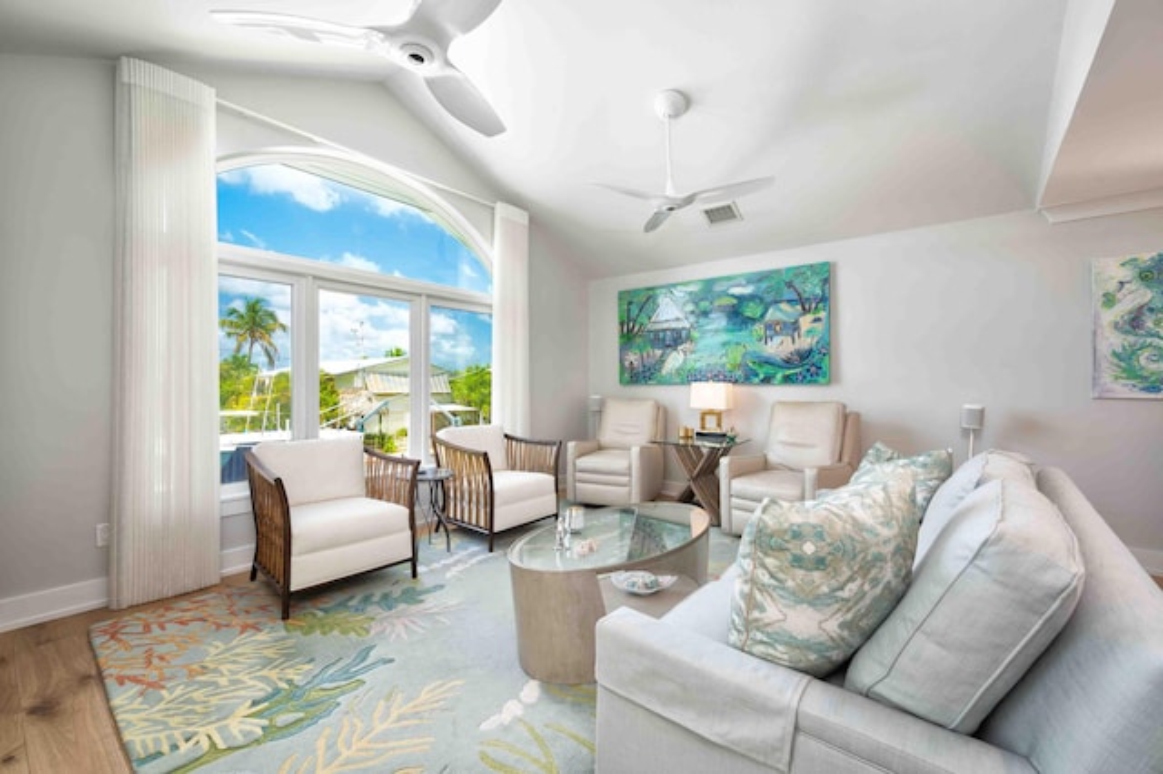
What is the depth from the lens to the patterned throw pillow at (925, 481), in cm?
183.6
